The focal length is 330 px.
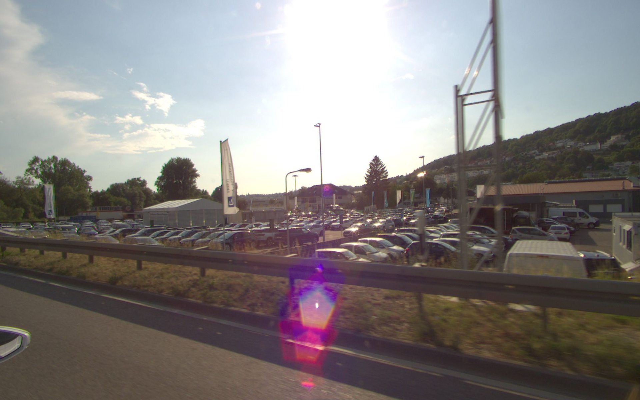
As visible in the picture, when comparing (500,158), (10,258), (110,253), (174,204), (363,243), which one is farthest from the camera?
(174,204)

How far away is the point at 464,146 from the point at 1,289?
8.78m

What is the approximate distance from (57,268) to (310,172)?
12.2 metres

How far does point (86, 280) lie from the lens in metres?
6.55

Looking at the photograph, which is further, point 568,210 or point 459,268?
point 568,210

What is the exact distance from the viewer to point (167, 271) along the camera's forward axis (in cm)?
671

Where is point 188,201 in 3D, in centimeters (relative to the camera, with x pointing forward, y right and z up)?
(5770, -2324, 81)

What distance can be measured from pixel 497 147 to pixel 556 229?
33372 millimetres

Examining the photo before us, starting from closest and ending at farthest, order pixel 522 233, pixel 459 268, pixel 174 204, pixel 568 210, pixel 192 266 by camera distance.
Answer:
pixel 192 266, pixel 459 268, pixel 522 233, pixel 568 210, pixel 174 204

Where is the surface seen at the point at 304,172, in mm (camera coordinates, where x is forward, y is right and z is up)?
(17912, -859, 1794)

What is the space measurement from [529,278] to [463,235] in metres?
6.11

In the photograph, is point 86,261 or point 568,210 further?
point 568,210

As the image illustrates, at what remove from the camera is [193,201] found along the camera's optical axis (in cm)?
5591

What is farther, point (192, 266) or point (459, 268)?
point (459, 268)

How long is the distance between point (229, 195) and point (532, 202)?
32.8 meters

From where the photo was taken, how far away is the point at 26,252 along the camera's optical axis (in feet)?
32.9

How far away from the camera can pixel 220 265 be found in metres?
5.41

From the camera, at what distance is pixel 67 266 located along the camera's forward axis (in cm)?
755

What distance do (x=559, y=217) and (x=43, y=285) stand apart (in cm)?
5170

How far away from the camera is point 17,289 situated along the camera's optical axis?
20.7ft

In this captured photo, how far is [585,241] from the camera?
101 feet

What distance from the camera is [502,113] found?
469 centimetres

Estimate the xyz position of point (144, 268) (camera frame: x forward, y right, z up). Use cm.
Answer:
(723, -389, -133)
